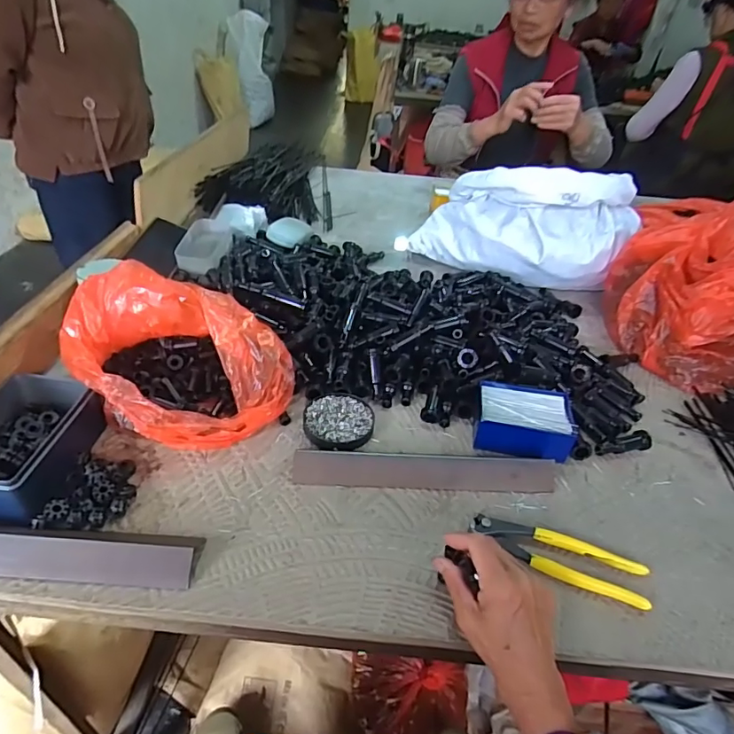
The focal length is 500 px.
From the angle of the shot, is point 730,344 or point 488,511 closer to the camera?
point 488,511

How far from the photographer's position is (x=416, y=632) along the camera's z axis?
41.1 cm

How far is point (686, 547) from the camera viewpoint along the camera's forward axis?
514 mm

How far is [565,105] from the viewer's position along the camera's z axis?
1.318 meters

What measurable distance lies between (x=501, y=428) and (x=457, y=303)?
23.0 cm

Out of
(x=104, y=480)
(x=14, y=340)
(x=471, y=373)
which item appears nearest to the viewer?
(x=104, y=480)

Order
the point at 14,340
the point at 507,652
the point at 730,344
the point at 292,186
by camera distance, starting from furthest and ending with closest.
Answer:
the point at 292,186 > the point at 730,344 > the point at 14,340 > the point at 507,652

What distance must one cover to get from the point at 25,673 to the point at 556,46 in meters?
1.984

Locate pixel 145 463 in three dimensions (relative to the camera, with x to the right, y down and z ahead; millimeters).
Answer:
(-240, 104, 538)

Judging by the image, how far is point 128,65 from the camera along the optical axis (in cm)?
138.4

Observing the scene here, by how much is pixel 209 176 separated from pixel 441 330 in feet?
2.240

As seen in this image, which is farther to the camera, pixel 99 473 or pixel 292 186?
pixel 292 186

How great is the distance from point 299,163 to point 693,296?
1.060m

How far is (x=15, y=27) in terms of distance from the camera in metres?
1.174

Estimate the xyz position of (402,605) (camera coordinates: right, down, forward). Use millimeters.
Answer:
(31, 209, 433)

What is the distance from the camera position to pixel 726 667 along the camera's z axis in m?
0.410

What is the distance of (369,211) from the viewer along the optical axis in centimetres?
119.0

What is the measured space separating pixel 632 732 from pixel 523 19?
175.3cm

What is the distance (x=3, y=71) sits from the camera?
48.27 inches

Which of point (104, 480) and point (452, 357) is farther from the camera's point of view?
point (452, 357)

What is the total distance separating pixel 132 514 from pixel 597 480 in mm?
504

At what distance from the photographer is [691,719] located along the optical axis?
2.777ft

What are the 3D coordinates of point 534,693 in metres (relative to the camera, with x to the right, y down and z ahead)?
(0.123, 0.240, 0.365)
